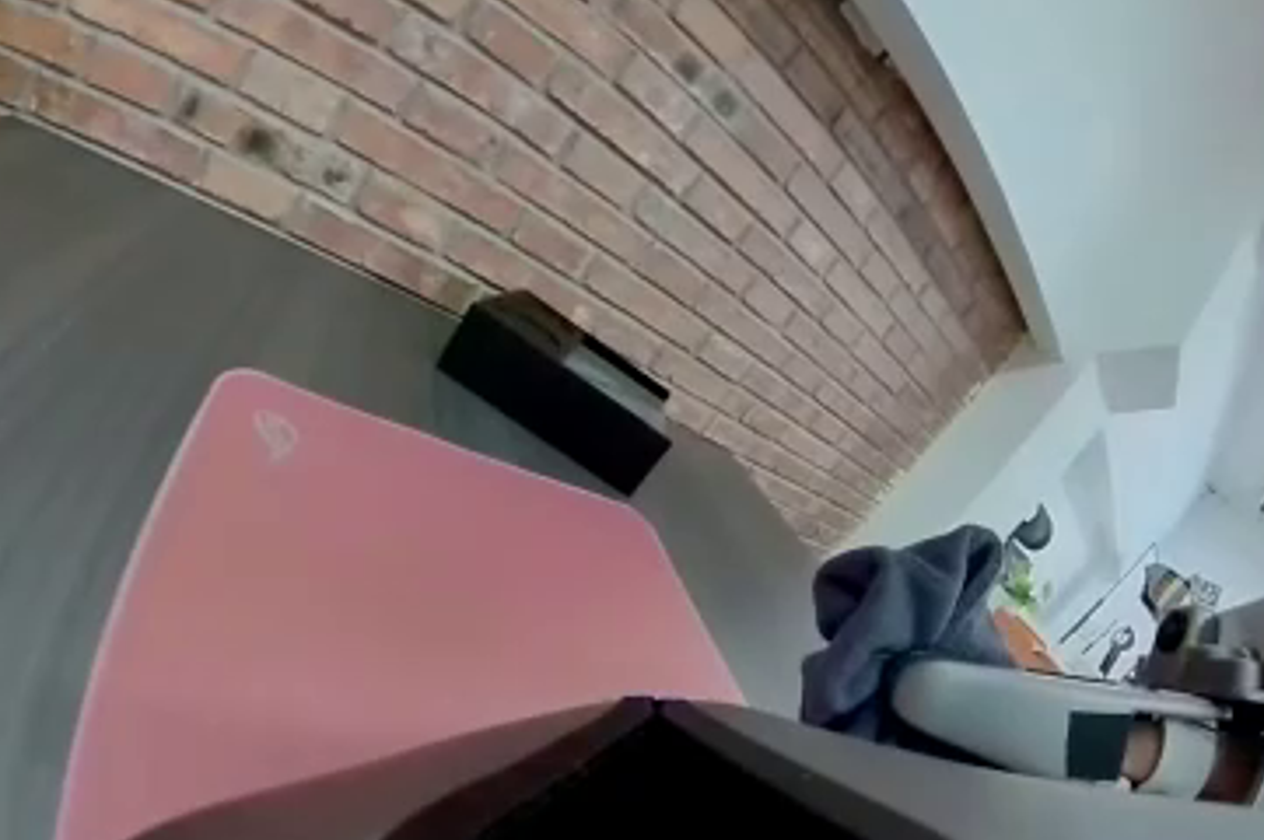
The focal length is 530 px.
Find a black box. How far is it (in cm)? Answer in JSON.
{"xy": [516, 351], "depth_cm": 51.8}
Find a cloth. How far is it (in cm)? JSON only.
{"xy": [891, 607], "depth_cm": 15.6}
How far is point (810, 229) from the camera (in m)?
0.81
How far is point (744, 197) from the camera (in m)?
0.73
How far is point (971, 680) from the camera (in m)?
0.14
